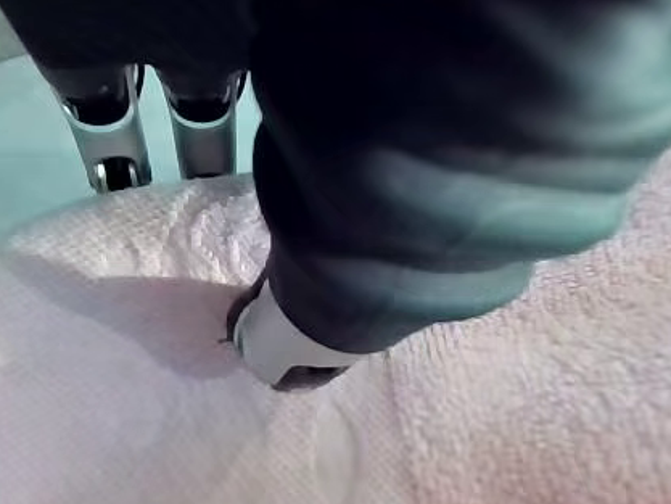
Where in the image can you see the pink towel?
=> [155, 487]
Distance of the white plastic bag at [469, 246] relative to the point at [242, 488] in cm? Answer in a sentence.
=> I don't see a white plastic bag.
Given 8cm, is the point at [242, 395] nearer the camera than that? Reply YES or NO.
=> NO.
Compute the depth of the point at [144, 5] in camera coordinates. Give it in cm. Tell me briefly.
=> Roughly 7.3cm from the viewpoint.
